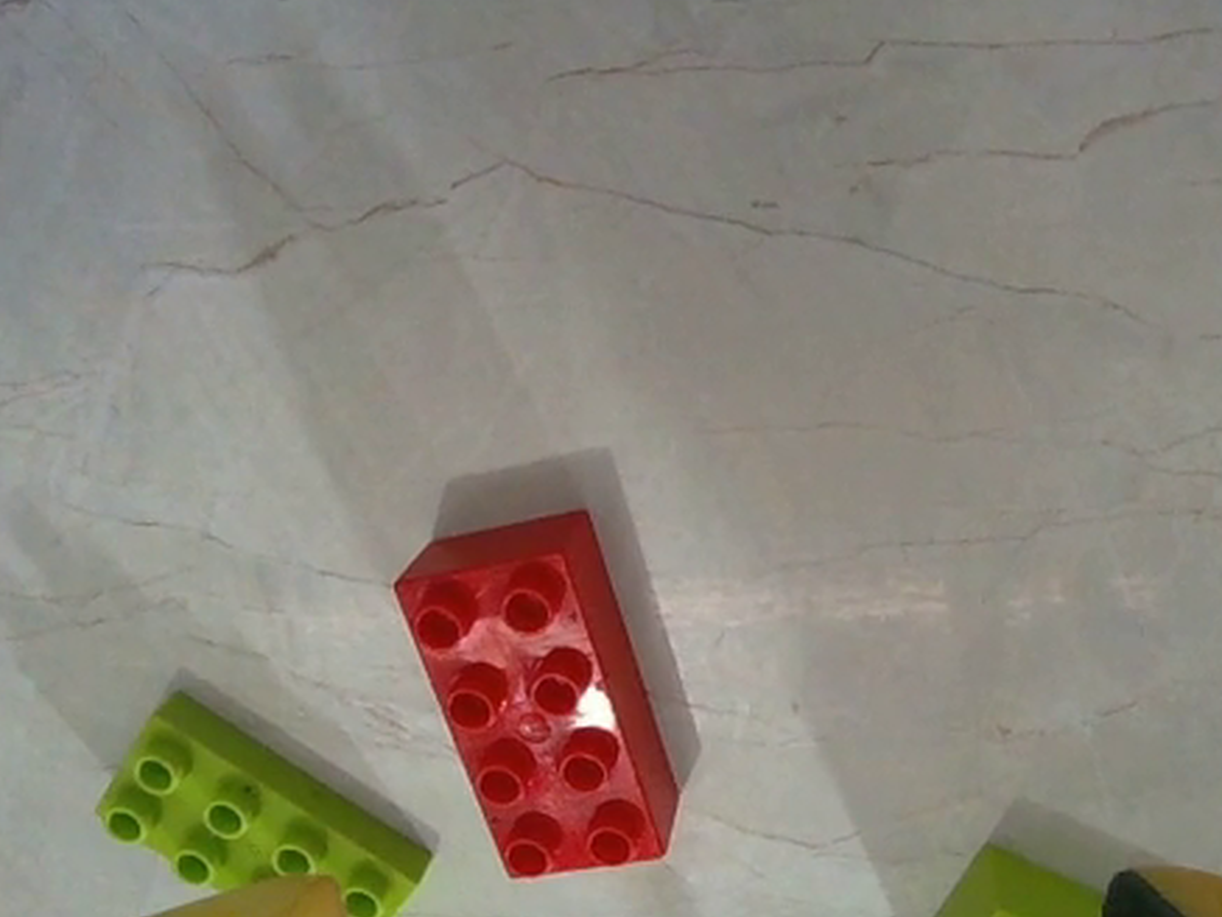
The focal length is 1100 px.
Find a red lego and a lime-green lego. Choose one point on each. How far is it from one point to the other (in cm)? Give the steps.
Red lego: pixel (513, 610), depth: about 18.4 cm
Lime-green lego: pixel (227, 809), depth: about 22.2 cm
Offset across the image: about 7.8 cm
Depth offset = 22.2 - 18.4 = 3.8 cm
Straight-line distance = sqrt(offset across the image^2 + depth offset^2) = sqrt(7.8^2 + 3.8^2) = 8.7 cm
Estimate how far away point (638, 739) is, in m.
0.200
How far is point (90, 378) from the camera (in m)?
0.201
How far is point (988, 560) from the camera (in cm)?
19.3
